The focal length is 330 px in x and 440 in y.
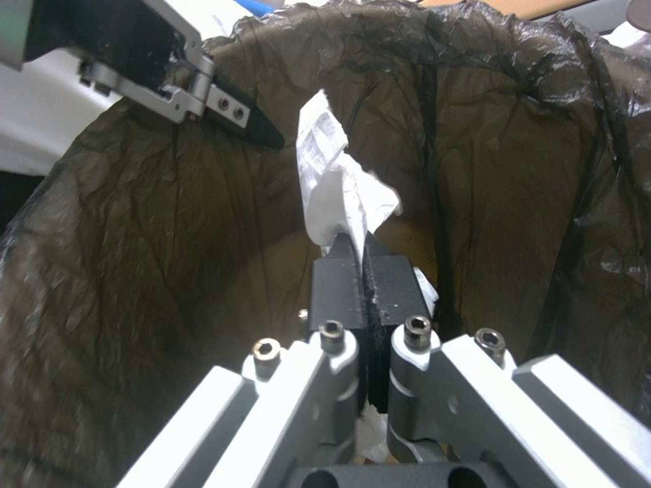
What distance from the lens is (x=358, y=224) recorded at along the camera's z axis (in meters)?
0.138

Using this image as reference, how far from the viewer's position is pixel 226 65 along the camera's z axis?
260 millimetres

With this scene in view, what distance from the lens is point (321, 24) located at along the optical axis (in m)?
0.263

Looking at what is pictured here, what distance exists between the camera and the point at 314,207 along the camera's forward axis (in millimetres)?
152

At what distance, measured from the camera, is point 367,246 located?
0.432 feet

